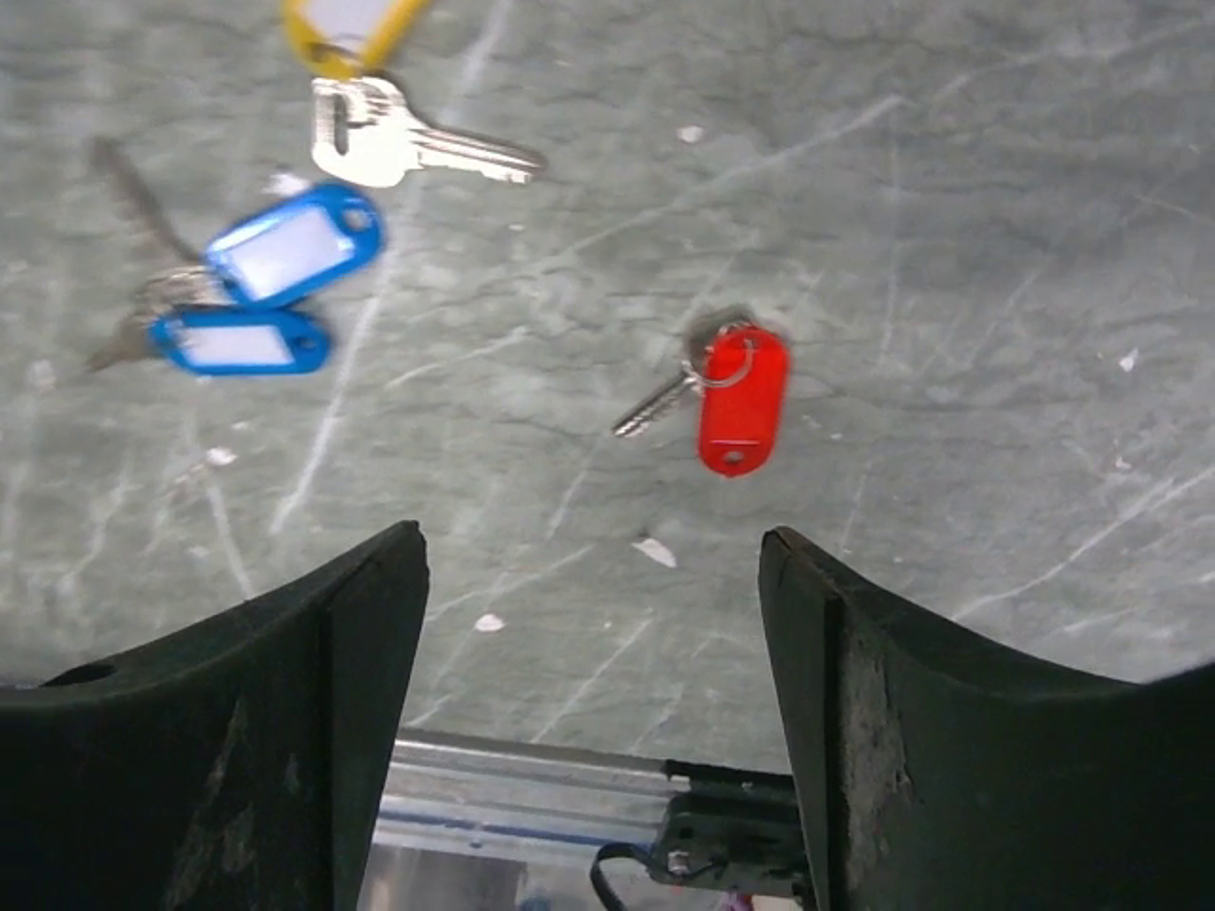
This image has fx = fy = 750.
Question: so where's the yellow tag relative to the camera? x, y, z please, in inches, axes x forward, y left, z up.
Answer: [6.3, 2.4, 3.5]

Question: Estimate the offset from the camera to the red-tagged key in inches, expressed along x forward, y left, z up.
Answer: [7.9, -1.3, 1.0]

